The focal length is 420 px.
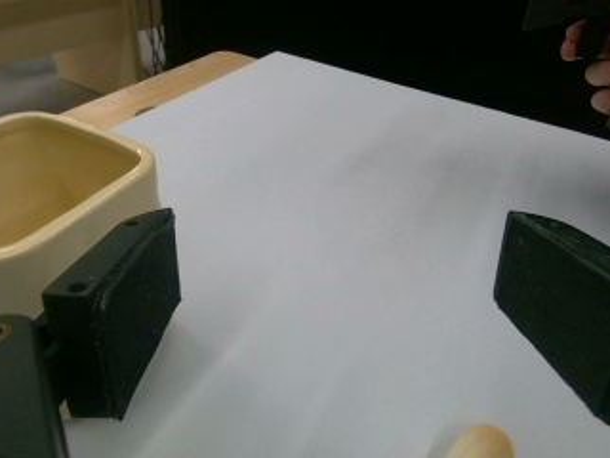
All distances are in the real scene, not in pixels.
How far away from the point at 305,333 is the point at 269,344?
0.077ft

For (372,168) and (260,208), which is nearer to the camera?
(260,208)

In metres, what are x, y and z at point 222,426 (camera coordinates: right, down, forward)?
(-0.041, 0.097, 0.201)

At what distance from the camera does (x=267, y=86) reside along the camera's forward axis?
0.524 metres

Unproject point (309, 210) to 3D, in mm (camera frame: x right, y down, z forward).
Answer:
(4, -15, 340)

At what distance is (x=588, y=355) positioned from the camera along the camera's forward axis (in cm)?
6.3

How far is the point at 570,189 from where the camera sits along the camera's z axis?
40.9 centimetres

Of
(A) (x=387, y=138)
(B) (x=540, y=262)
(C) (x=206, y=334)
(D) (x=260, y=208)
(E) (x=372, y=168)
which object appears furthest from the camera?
(A) (x=387, y=138)

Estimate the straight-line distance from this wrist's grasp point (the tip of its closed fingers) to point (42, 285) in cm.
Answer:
9.7

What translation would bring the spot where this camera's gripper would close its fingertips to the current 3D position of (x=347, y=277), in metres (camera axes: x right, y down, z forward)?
(0.023, 0.026, 0.174)

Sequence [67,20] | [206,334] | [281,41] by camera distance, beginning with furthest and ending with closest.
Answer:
[67,20], [281,41], [206,334]

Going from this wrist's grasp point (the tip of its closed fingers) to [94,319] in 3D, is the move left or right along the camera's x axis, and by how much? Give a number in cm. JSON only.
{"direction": "left", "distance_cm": 3.9}

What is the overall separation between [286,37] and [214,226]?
1.056 meters

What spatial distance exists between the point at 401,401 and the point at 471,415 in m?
0.038

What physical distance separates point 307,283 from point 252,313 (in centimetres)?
4.5

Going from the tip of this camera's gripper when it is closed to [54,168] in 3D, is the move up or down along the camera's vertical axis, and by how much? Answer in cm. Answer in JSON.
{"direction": "up", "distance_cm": 3.8}

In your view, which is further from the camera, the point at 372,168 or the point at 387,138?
the point at 387,138

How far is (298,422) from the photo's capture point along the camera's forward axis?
20.7cm

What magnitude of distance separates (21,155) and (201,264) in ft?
0.408

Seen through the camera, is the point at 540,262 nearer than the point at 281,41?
Yes

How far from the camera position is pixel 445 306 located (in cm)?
27.7

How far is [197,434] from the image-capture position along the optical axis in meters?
0.197

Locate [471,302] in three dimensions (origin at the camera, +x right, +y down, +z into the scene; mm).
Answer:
(113, 50, 283)

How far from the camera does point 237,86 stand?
0.514 metres

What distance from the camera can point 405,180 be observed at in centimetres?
39.1

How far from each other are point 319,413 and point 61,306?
178 millimetres

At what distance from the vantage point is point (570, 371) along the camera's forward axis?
67 mm
